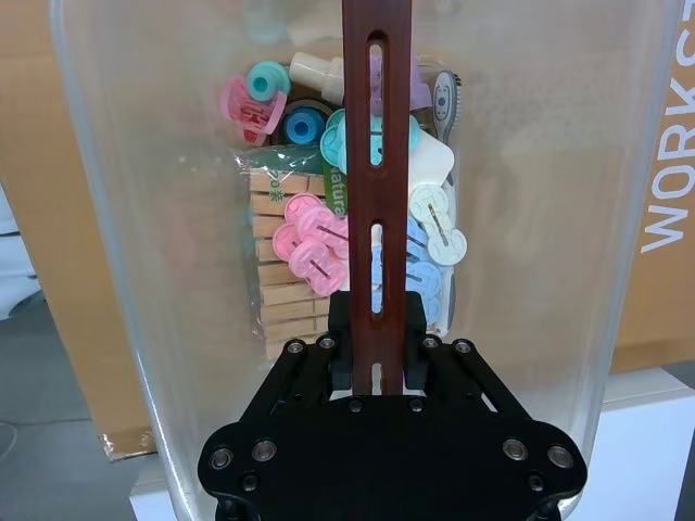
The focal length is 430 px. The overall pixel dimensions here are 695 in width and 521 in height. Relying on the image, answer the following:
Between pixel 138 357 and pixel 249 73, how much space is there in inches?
8.95

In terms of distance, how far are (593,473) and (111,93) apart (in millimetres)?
514

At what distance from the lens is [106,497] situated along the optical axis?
98.1 centimetres

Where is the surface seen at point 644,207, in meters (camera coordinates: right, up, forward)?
(0.248, 0.044, 0.349)

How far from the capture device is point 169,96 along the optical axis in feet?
0.898

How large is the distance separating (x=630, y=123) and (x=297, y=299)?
283mm

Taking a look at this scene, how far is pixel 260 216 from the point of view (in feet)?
0.942

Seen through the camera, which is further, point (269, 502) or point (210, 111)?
point (210, 111)

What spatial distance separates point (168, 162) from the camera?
0.288 meters

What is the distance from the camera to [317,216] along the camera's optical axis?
0.906ft

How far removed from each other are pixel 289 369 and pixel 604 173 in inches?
11.95

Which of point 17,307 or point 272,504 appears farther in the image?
point 17,307

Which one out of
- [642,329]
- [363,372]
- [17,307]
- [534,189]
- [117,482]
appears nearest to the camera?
[363,372]

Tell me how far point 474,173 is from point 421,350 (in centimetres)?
20.4

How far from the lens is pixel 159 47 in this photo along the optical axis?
0.263m

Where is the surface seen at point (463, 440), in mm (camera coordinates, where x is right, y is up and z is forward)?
(31, -47, 110)

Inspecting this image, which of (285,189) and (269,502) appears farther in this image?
(285,189)

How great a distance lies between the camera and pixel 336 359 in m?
0.153

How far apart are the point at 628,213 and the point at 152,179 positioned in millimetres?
367

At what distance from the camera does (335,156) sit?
0.266 meters

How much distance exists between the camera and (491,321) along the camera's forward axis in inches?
14.12

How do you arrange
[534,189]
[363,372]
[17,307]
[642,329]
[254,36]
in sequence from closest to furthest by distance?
[363,372]
[254,36]
[534,189]
[642,329]
[17,307]

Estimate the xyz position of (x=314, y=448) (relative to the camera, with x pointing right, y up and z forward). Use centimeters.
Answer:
(-0.8, -4.8, 10.9)
